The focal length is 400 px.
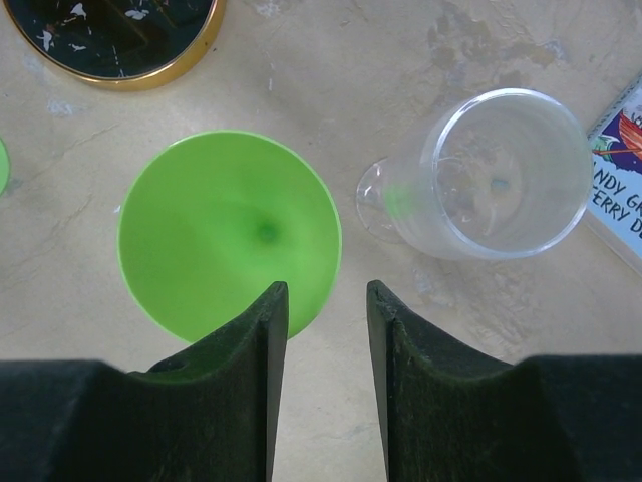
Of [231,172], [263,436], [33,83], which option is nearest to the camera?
[263,436]

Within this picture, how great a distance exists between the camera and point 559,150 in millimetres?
140

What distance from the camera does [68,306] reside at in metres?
0.309

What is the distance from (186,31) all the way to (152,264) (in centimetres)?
20.3

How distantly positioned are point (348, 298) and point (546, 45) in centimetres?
25.4

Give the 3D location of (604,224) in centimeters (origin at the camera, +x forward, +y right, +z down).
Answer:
(29.8, 21.2, -1.7)

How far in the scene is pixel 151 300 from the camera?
15.0cm

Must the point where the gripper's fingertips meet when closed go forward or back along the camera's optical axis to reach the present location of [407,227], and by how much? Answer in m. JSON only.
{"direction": "forward", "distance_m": 0.029}

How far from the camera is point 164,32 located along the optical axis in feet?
0.913

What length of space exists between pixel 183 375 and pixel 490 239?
0.374ft

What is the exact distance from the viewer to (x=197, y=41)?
0.281m

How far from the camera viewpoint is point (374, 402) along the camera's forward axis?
322mm

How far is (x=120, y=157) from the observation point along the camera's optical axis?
0.302 m

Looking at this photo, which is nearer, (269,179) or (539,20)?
(269,179)

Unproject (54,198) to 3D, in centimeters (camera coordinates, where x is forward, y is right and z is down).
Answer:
(30.3, -21.2, -3.7)

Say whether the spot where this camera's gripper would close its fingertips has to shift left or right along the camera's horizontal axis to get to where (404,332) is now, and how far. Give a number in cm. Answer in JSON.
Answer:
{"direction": "right", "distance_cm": 2.0}

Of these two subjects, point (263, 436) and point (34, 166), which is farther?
point (34, 166)

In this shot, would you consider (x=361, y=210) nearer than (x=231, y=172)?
No

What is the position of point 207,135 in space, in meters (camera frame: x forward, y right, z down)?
(0.142, -0.044, -0.040)

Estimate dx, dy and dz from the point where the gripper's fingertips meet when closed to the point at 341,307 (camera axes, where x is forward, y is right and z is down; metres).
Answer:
(0.166, 0.012, 0.033)

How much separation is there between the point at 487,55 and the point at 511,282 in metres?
0.181

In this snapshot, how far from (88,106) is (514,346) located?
1.272 feet

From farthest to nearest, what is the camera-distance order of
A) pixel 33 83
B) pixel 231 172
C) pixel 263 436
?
pixel 33 83 > pixel 231 172 > pixel 263 436

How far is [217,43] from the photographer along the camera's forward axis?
0.299 metres

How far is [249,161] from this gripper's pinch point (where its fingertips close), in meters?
0.066

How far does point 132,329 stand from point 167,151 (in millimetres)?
220

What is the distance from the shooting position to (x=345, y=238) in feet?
1.026
